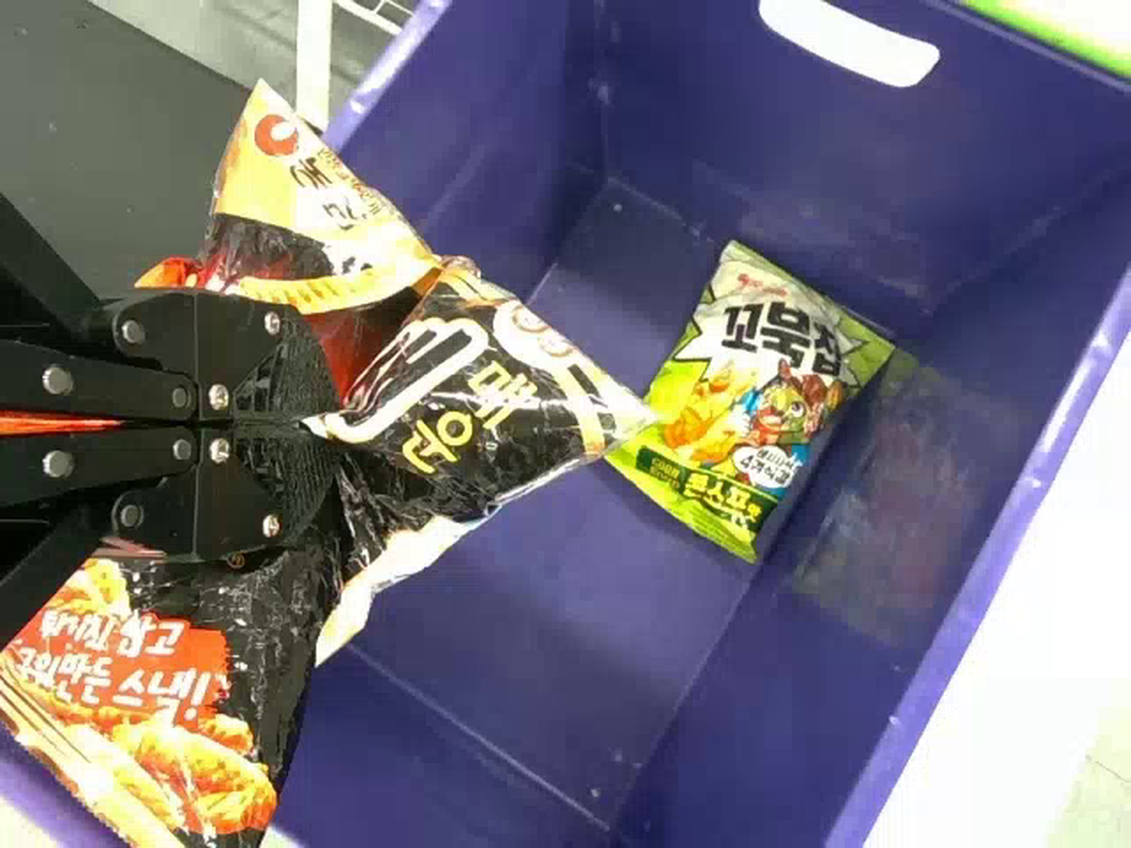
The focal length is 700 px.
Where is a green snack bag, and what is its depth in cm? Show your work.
Location: (771, 357)
Opposite edges: (670, 509), (813, 292)
Size in pixels = sqrt((813 - 670)**2 + (509 - 292)**2) = 260 px
Actual size ~ 13.7 cm
Distance = focal length * actual size / size in pixels = 700 * 13.7 / 260 = 36.9 cm
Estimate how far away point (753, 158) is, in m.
0.324
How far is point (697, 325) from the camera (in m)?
0.368
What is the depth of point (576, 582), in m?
0.360
